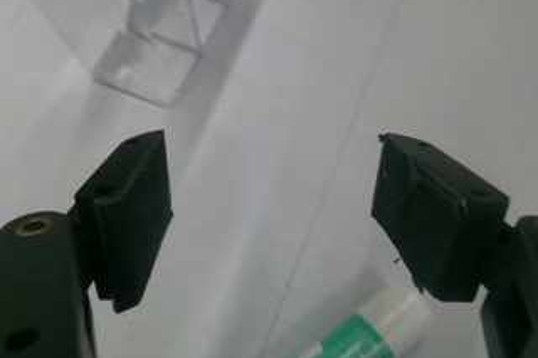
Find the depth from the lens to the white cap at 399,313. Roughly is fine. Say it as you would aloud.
sixteen centimetres
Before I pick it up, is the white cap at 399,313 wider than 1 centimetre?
yes
